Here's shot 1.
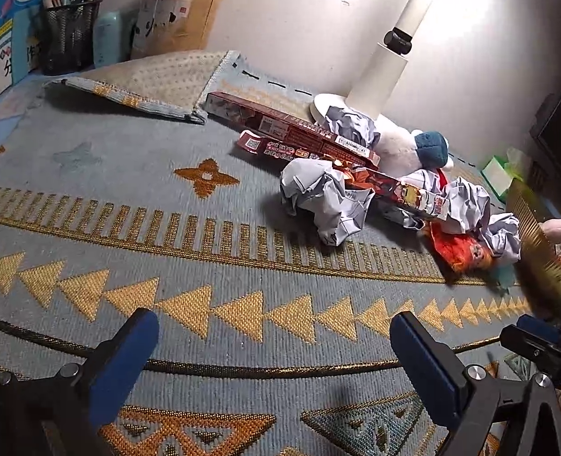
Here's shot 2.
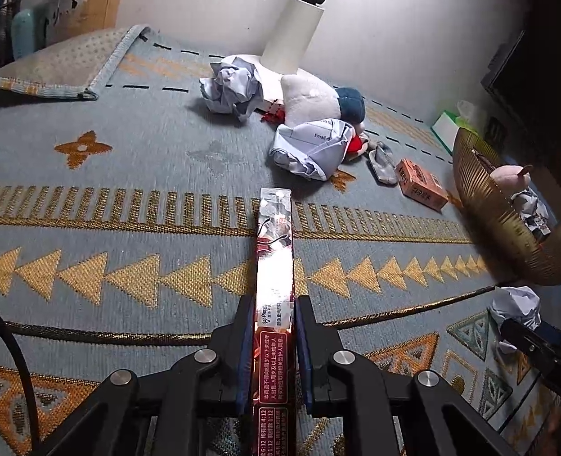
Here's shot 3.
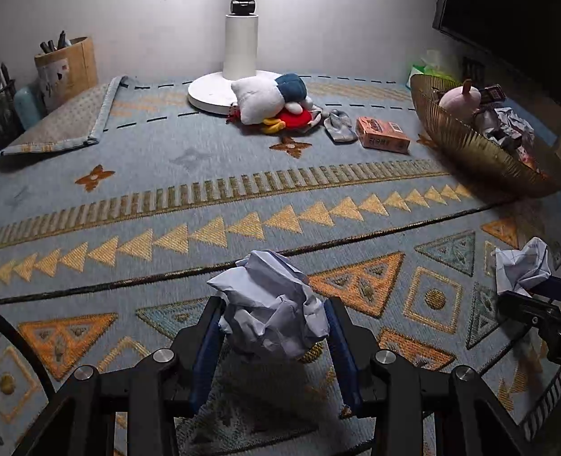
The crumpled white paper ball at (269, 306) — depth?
9.8 centimeters
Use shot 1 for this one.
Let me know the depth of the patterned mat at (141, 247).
13.2 centimeters
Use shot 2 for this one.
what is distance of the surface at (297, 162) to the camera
18.2 centimeters
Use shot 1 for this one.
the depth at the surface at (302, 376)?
11.7 centimeters
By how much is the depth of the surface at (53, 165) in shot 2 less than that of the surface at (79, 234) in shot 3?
4.4 centimeters
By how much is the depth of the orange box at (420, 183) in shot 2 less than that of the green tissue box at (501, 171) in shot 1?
19.0 centimeters
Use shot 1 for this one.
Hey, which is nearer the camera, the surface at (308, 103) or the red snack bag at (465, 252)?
The red snack bag at (465, 252)
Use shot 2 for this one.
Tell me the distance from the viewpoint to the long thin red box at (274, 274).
12.2 centimeters
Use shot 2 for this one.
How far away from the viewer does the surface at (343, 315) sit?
14.7 centimeters
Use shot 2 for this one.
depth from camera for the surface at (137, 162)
16.0 centimeters
